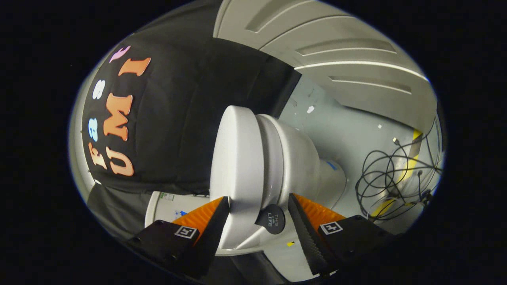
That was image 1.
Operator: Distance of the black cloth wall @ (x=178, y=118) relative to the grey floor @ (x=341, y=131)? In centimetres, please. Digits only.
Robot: 95.4
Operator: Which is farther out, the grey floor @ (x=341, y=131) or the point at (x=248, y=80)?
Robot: point at (x=248, y=80)
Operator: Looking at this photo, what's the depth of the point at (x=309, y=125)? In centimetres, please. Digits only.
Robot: 60.6
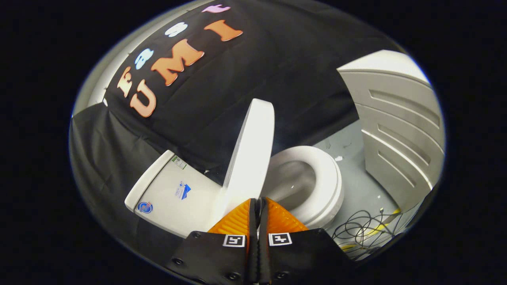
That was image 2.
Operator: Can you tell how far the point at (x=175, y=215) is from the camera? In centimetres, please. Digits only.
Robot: 31.8
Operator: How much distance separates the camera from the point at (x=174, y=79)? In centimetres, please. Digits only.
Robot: 69.9
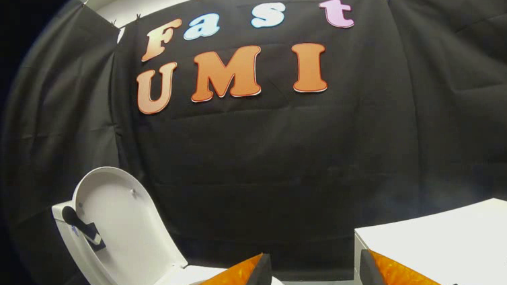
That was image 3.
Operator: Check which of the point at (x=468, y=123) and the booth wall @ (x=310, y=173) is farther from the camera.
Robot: booth wall @ (x=310, y=173)
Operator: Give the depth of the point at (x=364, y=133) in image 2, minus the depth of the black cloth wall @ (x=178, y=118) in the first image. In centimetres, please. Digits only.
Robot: -43.1
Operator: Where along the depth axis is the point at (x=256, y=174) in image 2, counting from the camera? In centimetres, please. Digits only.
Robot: 14.3
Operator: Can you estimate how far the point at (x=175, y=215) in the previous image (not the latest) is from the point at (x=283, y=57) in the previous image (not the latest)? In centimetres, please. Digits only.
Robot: 111.4
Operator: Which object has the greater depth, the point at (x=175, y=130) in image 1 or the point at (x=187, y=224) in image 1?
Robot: point at (x=175, y=130) in image 1
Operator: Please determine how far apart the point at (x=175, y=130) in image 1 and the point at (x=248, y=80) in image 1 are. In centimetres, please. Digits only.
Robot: 65.9
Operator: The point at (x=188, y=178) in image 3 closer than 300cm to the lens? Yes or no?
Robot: yes
